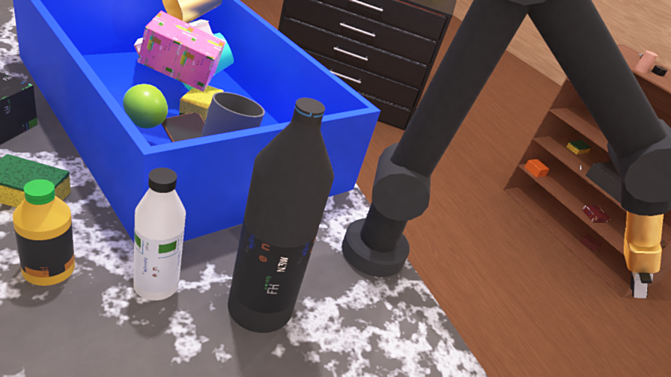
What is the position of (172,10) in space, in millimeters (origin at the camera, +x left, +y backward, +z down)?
(342, -1077, -374)

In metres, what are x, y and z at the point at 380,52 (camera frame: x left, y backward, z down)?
(-0.209, -2.408, -0.639)

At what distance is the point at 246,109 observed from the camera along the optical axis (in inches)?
32.76

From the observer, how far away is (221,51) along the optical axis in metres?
0.909

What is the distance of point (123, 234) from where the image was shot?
28.71 inches

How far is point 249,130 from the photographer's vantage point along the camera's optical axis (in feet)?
2.322

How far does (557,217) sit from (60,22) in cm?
206.1

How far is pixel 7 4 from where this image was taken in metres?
1.190

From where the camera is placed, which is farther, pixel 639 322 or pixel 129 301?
pixel 639 322

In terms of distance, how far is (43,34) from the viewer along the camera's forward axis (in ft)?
2.776

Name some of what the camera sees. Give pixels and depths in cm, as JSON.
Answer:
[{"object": "bottle", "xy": [159, 237], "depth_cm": 59.0}, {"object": "sponge", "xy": [25, 173], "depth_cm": 72.0}, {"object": "box", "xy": [180, 51], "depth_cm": 85.7}]

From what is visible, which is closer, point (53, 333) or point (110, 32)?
point (53, 333)

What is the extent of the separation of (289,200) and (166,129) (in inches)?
16.52

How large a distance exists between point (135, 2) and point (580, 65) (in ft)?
2.967

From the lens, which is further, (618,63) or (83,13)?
(83,13)

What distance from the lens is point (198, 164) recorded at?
673mm

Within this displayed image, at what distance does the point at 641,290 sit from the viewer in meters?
0.758

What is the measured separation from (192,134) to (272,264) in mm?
377
